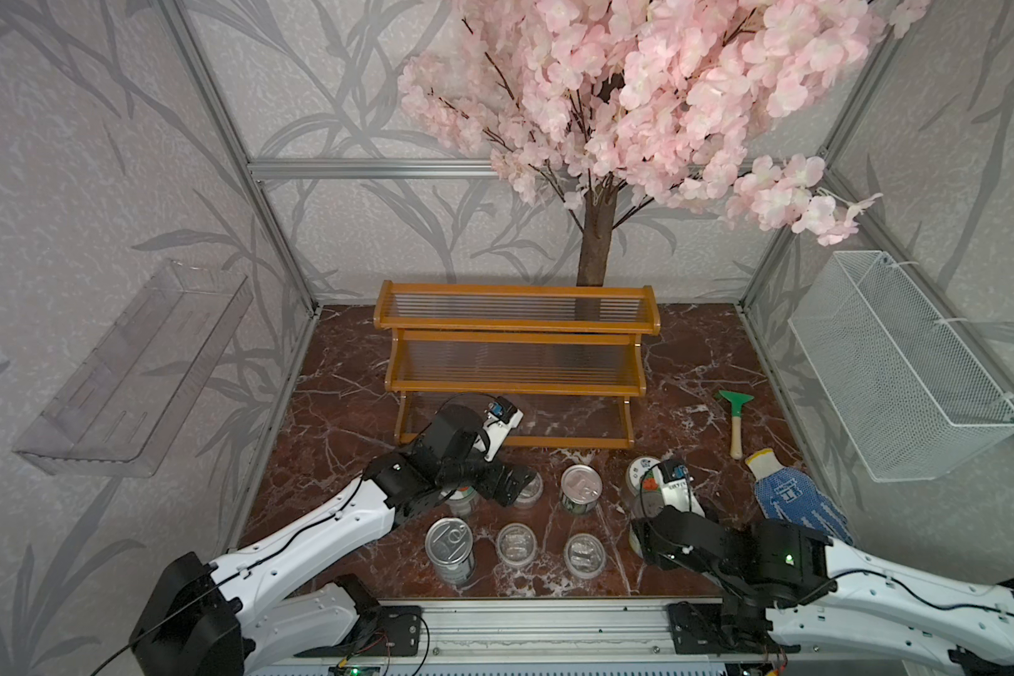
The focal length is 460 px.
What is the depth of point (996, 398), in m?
0.61
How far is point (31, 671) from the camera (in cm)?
55.1
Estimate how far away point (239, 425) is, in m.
0.97
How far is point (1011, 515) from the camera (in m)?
0.62
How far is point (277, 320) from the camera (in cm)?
113.3
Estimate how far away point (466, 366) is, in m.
1.10
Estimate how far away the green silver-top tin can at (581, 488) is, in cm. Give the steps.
Edges: (581, 464), (581, 513)
Actual span: about 8.7 cm
Apparent span = 513 - 464 = 49 px
Depth = focal length * actual span / apparent span = 460 * 8.7 / 49 = 81.7 cm
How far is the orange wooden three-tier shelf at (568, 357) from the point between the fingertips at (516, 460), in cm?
40.0
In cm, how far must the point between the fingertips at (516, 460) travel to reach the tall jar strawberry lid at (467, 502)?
12.5
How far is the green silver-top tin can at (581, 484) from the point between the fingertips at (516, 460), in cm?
15.1
